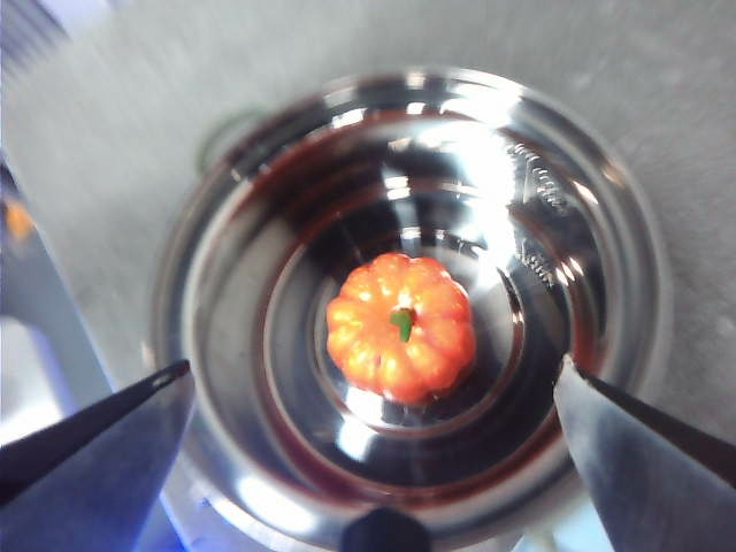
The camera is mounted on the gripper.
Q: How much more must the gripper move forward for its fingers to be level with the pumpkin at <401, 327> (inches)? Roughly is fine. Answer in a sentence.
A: The fingertips would draw level with the pumpkin at <401, 327> after a forward move of 5 in.
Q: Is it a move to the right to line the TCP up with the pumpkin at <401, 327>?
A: Yes
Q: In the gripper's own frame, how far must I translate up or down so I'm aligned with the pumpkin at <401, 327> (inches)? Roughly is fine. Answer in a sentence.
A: The up/down offset of the pumpkin at <401, 327> from the tool axis, in the gripper's frame, is 2 in down.
